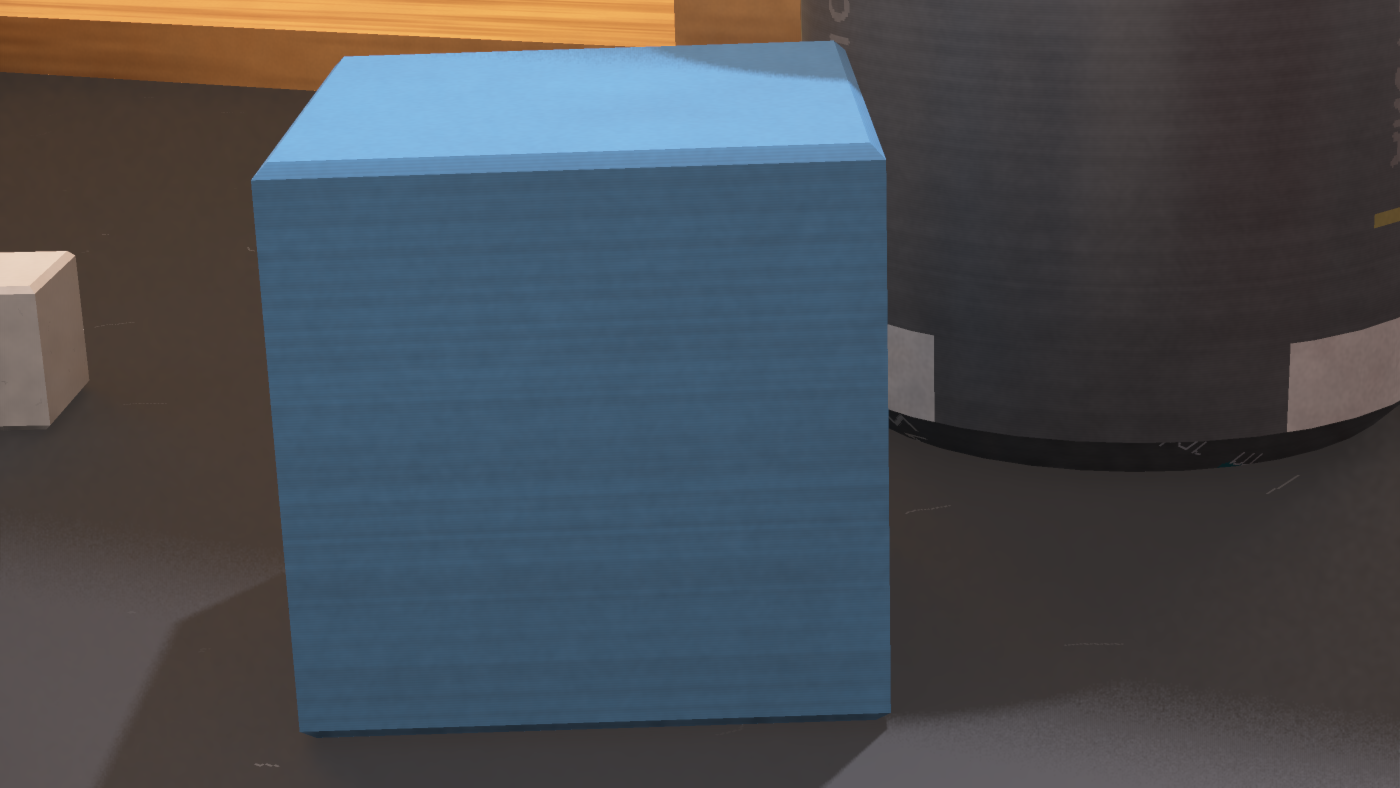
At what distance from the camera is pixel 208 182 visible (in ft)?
1.64

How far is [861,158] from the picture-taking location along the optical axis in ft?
0.76

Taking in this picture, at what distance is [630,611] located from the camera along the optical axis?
0.807 ft

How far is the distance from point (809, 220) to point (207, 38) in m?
0.40

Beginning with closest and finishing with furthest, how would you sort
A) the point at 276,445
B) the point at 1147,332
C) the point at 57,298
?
the point at 276,445 → the point at 1147,332 → the point at 57,298

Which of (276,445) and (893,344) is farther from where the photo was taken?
(893,344)

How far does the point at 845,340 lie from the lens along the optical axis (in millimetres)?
237

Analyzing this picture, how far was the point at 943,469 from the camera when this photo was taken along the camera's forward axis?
1.058ft

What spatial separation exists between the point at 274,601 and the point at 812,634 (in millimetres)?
72

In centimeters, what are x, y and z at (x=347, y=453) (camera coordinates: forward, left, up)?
(24.1, 3.4, -0.6)

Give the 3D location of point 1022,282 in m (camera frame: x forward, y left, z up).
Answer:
(0.309, -0.040, 0.014)

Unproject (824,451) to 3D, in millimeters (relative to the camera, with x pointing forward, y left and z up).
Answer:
(241, -12, -6)

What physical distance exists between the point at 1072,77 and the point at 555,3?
0.33 m

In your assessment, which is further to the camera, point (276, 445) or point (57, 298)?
point (57, 298)

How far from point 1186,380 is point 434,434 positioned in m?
0.11

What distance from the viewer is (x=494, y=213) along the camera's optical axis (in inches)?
9.19

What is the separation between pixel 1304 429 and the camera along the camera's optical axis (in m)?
0.32

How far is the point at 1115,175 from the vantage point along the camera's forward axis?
0.990 feet

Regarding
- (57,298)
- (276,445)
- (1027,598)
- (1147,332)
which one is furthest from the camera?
(57,298)

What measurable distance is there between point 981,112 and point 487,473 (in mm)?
95

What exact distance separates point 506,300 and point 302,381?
21 millimetres

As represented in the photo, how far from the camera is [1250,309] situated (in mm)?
307
